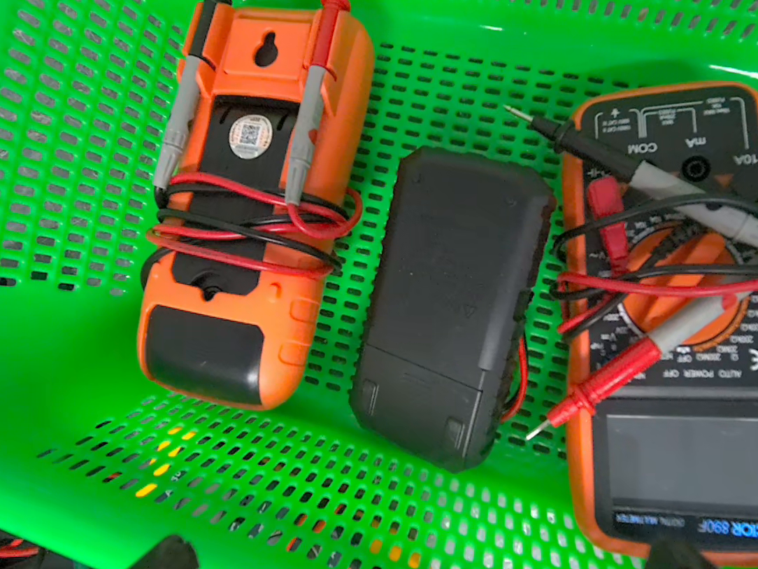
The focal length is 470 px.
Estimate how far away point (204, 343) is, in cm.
19.7
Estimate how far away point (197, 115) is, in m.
0.211
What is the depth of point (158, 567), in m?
0.082
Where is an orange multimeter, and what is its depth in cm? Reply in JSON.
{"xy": [238, 269], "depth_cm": 19.7}
